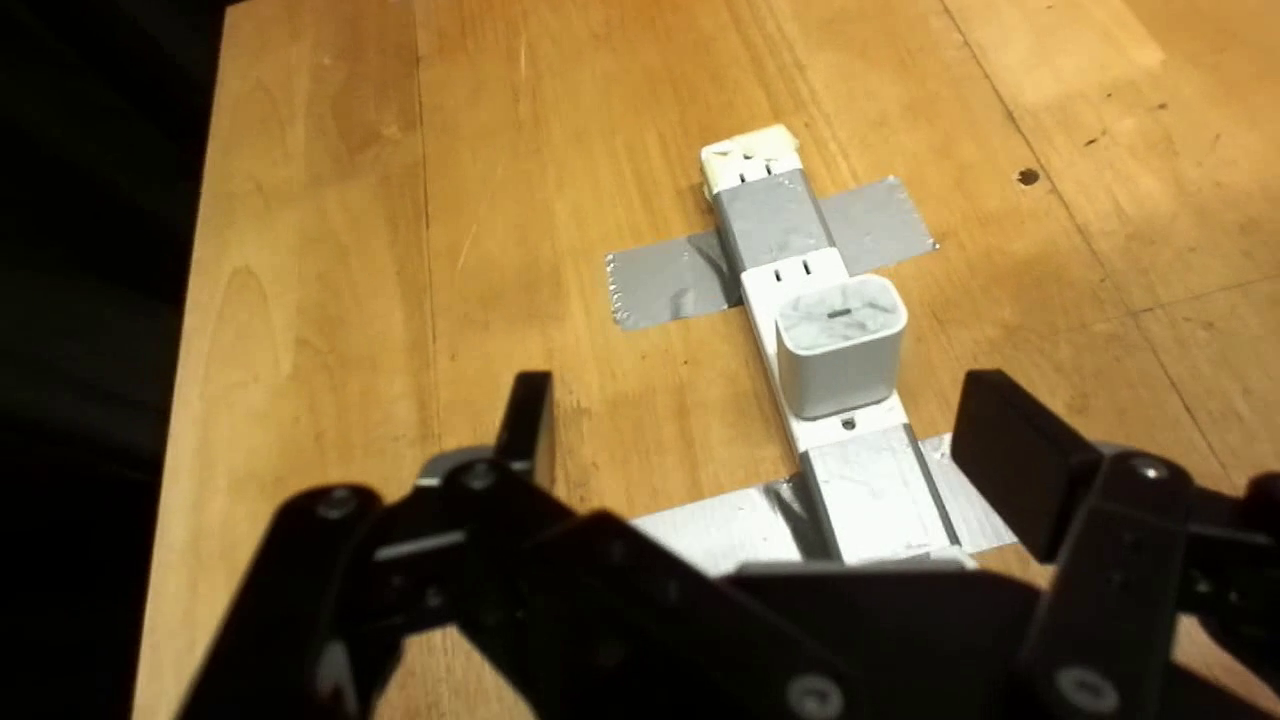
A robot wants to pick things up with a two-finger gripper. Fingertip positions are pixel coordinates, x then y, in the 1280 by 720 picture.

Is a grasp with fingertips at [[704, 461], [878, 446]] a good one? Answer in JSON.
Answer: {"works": false, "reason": "misses"}

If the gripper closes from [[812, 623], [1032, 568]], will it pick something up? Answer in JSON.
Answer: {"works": false, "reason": "slips"}

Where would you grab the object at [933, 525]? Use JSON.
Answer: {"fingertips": [[741, 415], [953, 362]]}

